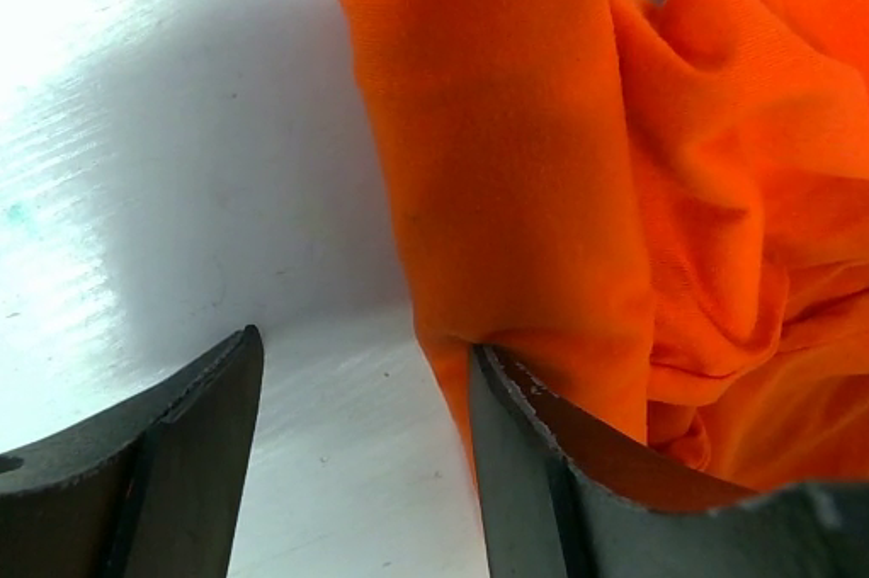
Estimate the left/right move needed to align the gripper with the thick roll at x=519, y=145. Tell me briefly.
2.9 cm right.

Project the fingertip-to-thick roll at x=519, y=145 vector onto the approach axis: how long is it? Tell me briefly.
Around 1.2 cm to go.

